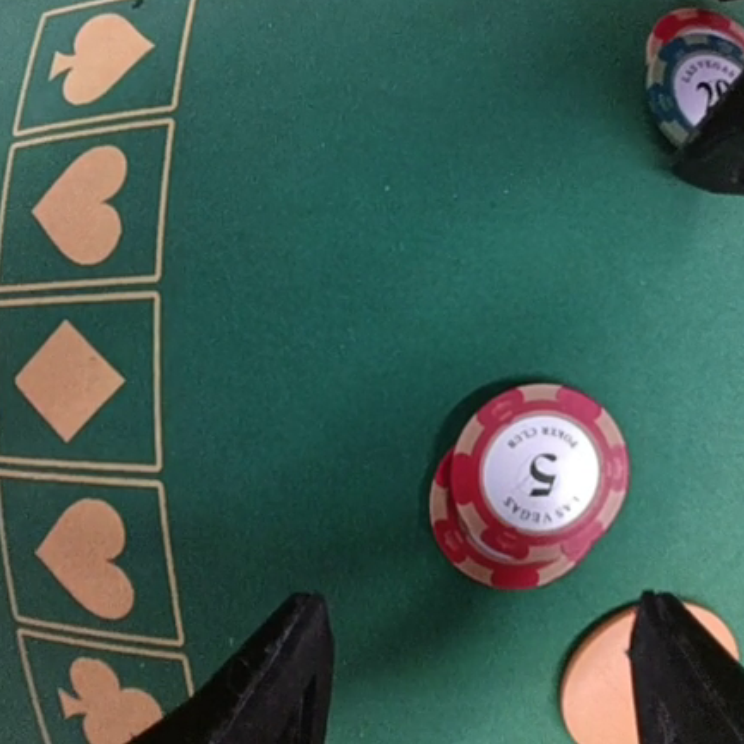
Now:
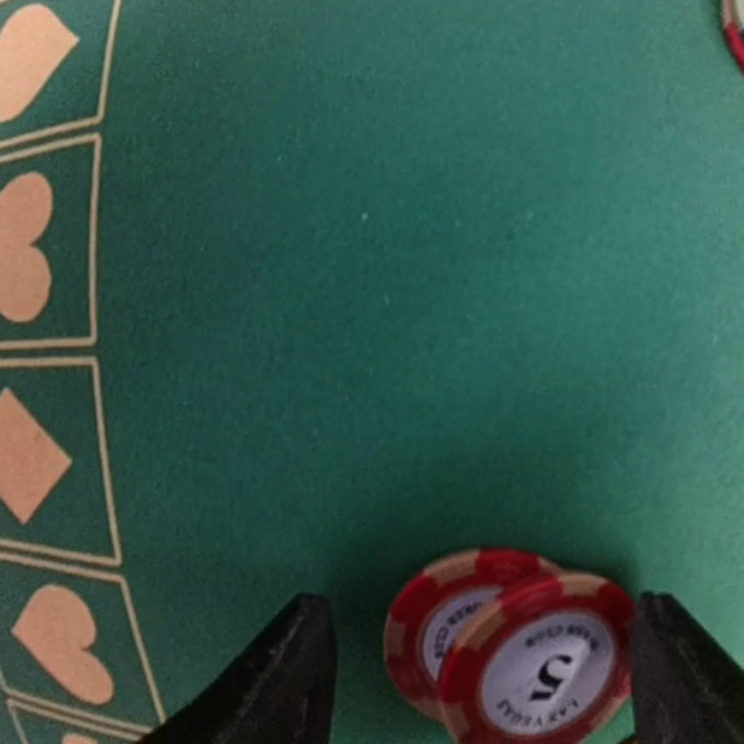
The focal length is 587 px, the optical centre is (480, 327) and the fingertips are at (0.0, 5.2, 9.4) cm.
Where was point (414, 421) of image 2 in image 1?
[420, 337]
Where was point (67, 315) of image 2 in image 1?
[135, 258]
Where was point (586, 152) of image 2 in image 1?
[546, 149]
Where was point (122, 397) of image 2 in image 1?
[179, 323]
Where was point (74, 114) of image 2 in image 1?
[150, 102]
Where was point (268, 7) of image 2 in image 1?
[315, 36]
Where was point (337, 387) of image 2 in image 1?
[362, 312]
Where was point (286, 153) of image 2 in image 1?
[328, 141]
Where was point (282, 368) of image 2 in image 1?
[319, 298]
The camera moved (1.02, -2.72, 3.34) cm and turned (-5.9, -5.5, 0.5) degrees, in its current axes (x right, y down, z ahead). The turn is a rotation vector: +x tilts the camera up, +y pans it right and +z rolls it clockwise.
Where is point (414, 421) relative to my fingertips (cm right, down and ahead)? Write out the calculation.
In image 1: (420, 337)
Lens distortion: small
With the camera's turn undone = (420, 337) rotated by (5.9, 5.5, -0.5) degrees = (476, 277)
Disparity in y = 277 - 421 = -144 px
Pixels from centre = 277 - 327 = -50 px
Depth = (focal length * move down - pixels from centre * move ahead) / disparity = (587 * (-2.72) - (-50) * 3.34) / (-144) = (-1596.64 - (-167)) / (-144) = -1429.64 / (-144) = 9.9 cm
Right of the camera = (x - centre x) * depth / focal length = (414 - 480) * 9.9 / 587 = -1.1 cm
Down from the camera = (y - centre y) * depth / focal length = (421 - 327) * 9.9 / 587 = 1.6 cm
Offset = (right, down, depth) - fingertips = (-1.1, 1.6, 9.9) - (0.0, 5.2, 9.4) = (-1.1, -3.6, 0.5) cm
Would the fingertips close on that exact spot? no
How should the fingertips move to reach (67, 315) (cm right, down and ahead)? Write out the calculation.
In image 1: (135, 258)
Lens distortion: too large to triangulate
Estimated depth ≈ 9.8 cm
Right of the camera ≈ -8.2 cm
Down from the camera ≈ -0.2 cm
Offset = (right, down, depth) - fingertips = (-8.2, -0.2, 9.8) - (0.0, 5.2, 9.4) = (-8.2, -5.4, 0.4) cm
Would the fingertips close on that exact spot? no
